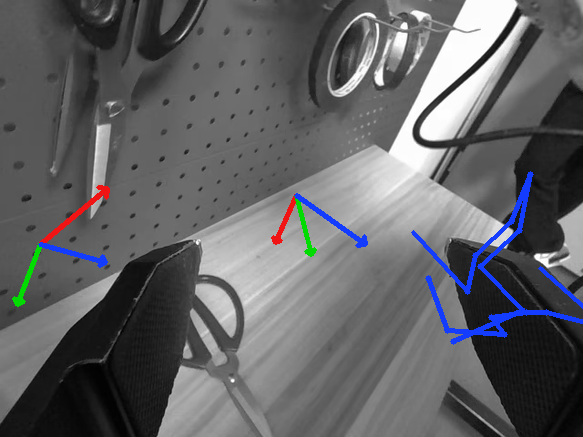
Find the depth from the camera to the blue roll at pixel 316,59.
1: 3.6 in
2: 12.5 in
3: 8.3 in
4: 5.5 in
2: 12.5 in
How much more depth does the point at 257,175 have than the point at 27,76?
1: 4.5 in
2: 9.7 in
2: 9.7 in
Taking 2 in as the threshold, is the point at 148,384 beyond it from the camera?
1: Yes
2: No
1: Yes
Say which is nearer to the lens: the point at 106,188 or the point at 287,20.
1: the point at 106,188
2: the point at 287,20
1: the point at 106,188
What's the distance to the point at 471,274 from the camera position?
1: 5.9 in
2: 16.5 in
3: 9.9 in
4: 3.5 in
4: 3.5 in
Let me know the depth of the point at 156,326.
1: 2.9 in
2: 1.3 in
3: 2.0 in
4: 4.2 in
1: 2.9 in
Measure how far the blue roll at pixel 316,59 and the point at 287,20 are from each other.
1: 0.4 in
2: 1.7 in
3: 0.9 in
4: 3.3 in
2: 1.7 in
